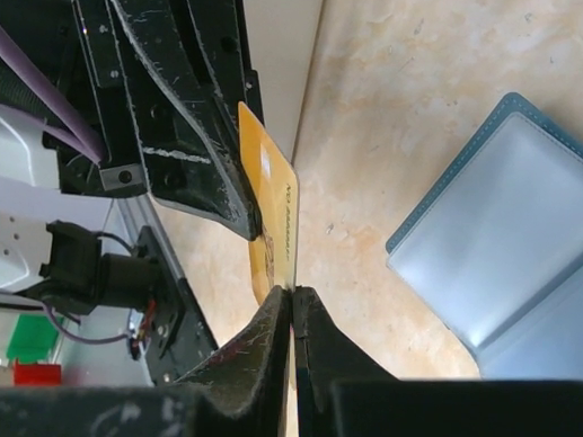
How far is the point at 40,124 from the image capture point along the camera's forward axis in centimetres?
30.1

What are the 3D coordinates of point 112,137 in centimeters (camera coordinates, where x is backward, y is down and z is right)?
(-22.5, -3.7, -8.1)

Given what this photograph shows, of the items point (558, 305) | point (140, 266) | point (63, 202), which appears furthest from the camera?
point (63, 202)

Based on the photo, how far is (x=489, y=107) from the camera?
10.03 inches

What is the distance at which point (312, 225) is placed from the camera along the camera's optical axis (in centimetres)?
36.7

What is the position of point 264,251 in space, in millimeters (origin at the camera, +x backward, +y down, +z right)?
(-171, 12, -9)

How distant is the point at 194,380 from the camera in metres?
0.08

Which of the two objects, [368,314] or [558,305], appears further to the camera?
[368,314]

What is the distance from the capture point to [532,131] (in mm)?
198

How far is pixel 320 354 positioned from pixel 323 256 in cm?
26.1

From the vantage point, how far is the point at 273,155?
13.8 centimetres

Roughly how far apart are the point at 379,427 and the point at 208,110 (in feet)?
0.53

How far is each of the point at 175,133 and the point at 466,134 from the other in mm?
155

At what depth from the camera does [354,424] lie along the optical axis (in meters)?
0.03

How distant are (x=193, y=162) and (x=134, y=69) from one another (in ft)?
0.15

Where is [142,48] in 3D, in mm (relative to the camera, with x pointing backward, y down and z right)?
(-186, -64, -56)

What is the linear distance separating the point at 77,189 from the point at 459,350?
10.98 inches

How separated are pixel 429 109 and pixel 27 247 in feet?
1.30

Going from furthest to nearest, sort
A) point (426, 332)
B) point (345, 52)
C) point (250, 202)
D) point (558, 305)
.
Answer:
1. point (345, 52)
2. point (426, 332)
3. point (558, 305)
4. point (250, 202)

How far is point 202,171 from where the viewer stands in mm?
203

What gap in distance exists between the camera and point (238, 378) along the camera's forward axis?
0.08 meters

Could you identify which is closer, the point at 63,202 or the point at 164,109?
the point at 164,109

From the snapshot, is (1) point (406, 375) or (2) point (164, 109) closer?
(2) point (164, 109)
